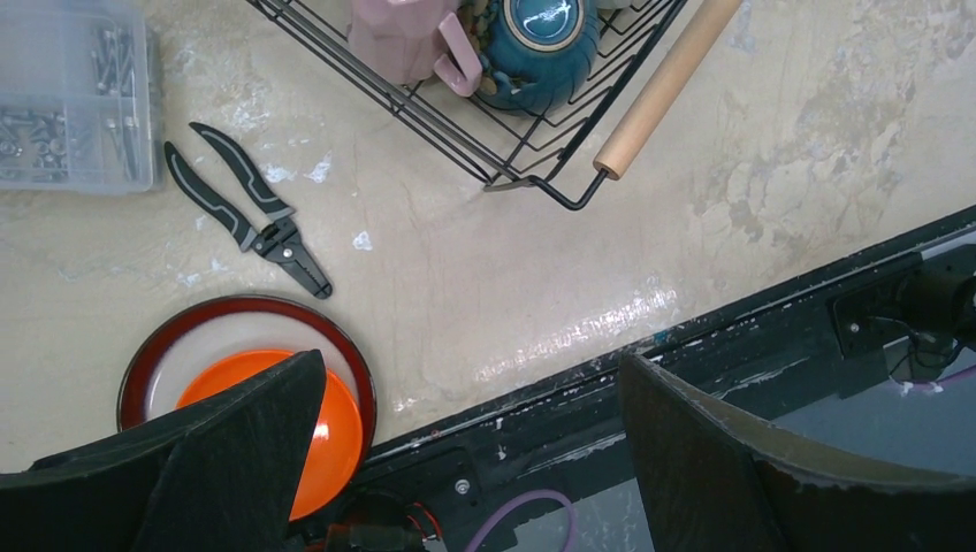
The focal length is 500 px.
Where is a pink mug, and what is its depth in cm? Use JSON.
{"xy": [404, 31], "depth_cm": 31.4}
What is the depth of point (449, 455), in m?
0.47
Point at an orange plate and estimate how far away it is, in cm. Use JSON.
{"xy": [330, 462], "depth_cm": 43.2}
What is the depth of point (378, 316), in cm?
44.7
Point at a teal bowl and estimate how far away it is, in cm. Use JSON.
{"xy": [533, 35], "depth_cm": 35.8}
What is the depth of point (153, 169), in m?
0.38
